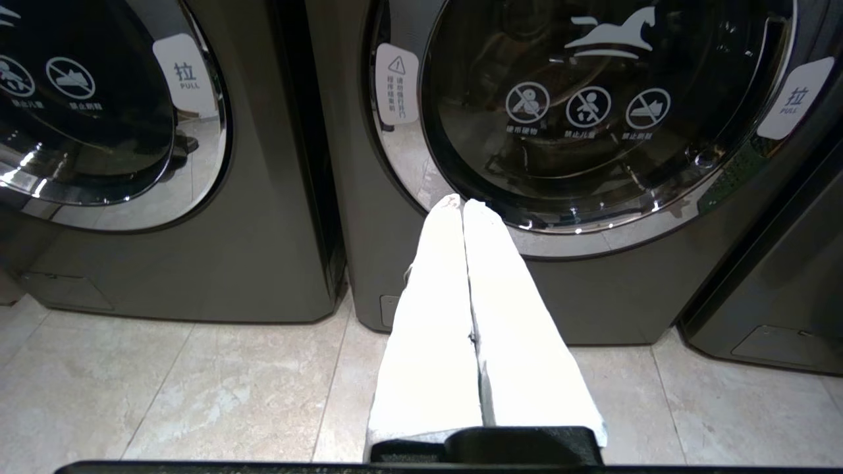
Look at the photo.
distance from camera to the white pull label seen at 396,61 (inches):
19.4
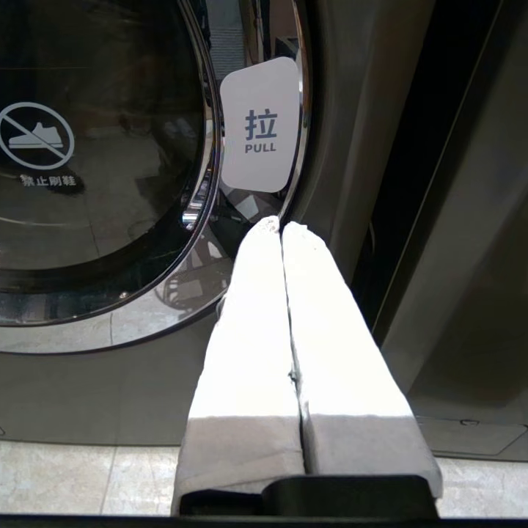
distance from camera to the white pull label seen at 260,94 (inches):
11.9
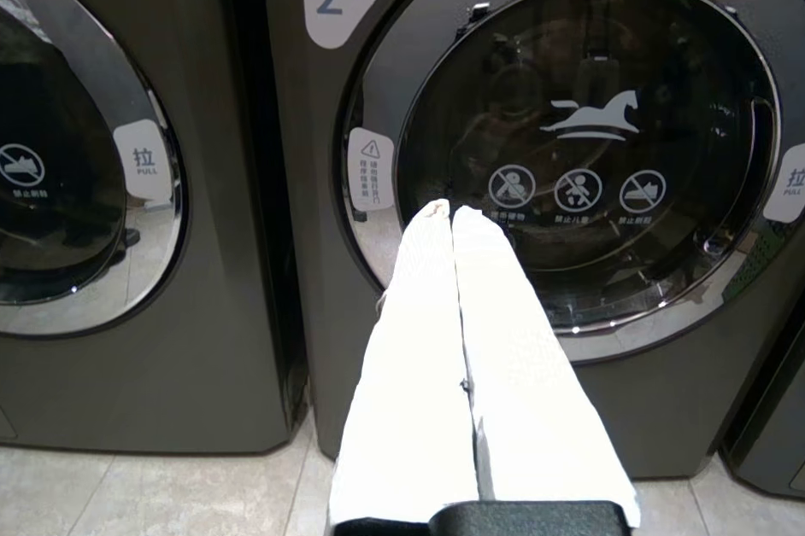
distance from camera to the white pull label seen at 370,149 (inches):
24.0
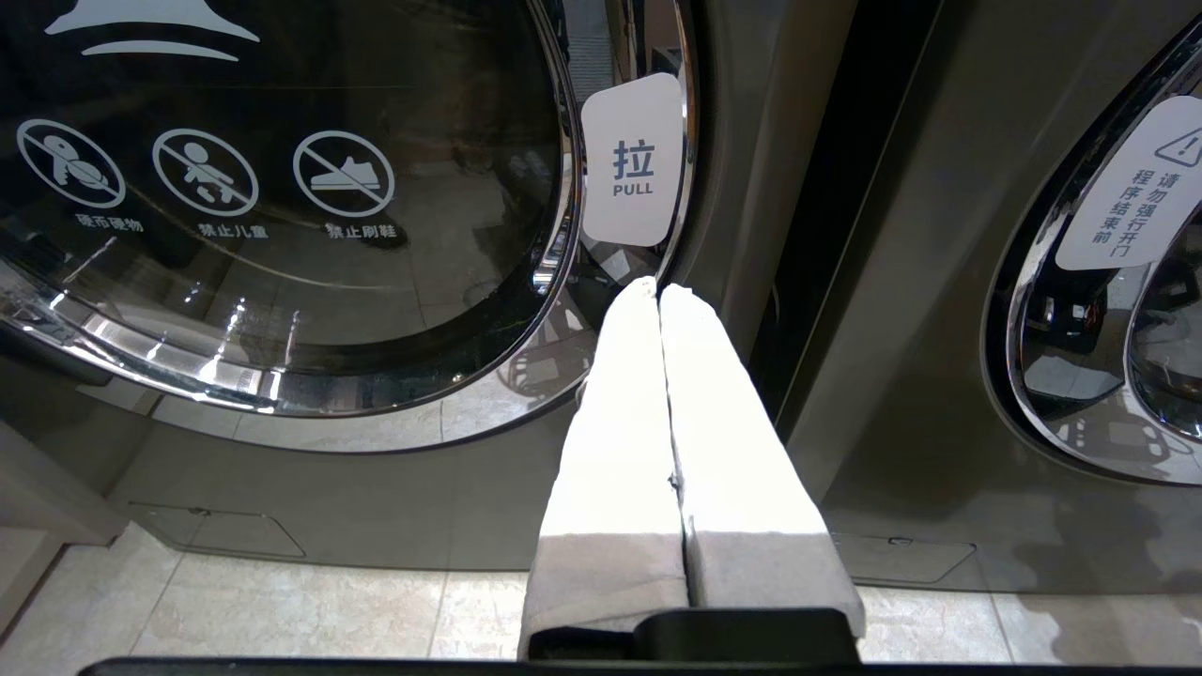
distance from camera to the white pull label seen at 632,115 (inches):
11.9
